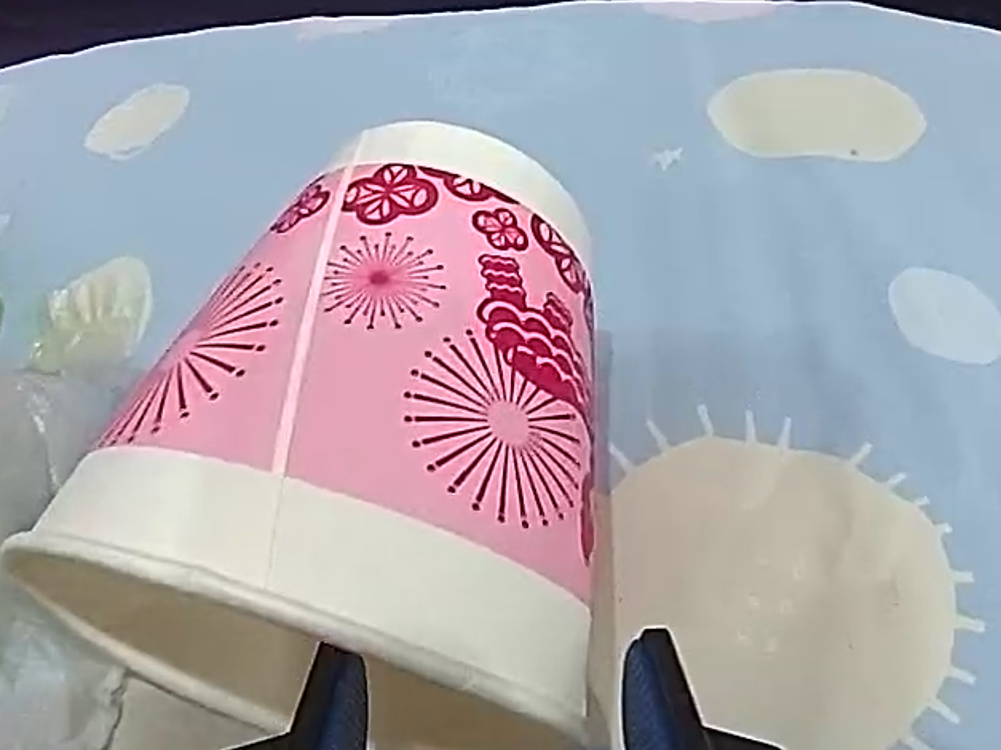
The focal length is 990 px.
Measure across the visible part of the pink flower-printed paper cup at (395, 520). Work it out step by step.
True size ≈ 8.6 cm
Edges: (236, 717), (590, 282)
Apparent size = √((590 − 236)² + (717 − 282)²) = 561 px
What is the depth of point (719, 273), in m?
0.190
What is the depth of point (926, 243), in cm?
18.7
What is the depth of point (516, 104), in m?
0.245
